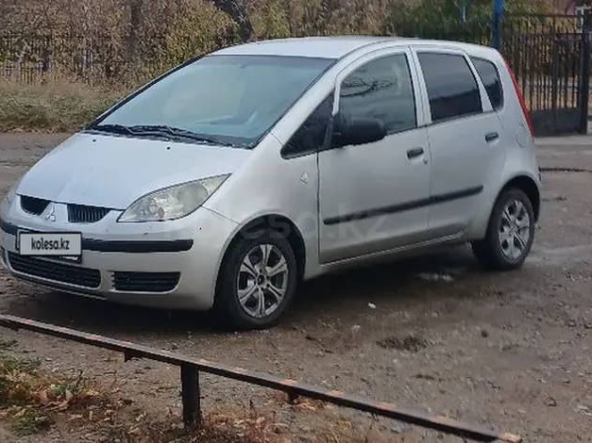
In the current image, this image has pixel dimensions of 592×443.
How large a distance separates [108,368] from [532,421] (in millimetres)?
2163

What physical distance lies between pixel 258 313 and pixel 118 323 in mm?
850

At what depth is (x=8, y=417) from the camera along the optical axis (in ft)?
17.1

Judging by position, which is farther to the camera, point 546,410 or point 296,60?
point 296,60

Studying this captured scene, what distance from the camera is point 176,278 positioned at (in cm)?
648

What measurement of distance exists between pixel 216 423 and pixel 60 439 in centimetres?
66

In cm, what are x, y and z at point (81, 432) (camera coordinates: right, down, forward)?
(-92, 91, 504)

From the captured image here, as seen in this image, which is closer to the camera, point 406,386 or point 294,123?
point 406,386

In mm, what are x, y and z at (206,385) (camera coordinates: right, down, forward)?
(-440, 808, 5747)

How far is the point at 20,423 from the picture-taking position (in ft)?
16.8

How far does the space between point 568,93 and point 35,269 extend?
1487 centimetres

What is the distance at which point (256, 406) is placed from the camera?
17.8 feet

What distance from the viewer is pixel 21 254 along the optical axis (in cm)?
678

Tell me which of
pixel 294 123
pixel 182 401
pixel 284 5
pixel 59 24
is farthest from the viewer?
pixel 284 5

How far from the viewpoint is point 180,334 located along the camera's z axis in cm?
676

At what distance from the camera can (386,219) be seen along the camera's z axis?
7.53m

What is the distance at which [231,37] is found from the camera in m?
24.7

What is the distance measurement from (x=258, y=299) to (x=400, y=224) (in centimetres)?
131

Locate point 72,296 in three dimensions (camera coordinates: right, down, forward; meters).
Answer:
(-1.43, 0.48, 7.49)

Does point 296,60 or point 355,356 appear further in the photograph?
point 296,60

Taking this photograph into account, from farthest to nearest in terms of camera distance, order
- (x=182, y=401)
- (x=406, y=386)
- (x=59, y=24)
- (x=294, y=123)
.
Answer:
1. (x=59, y=24)
2. (x=294, y=123)
3. (x=406, y=386)
4. (x=182, y=401)

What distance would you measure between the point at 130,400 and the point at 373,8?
23526mm

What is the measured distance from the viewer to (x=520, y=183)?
29.0ft
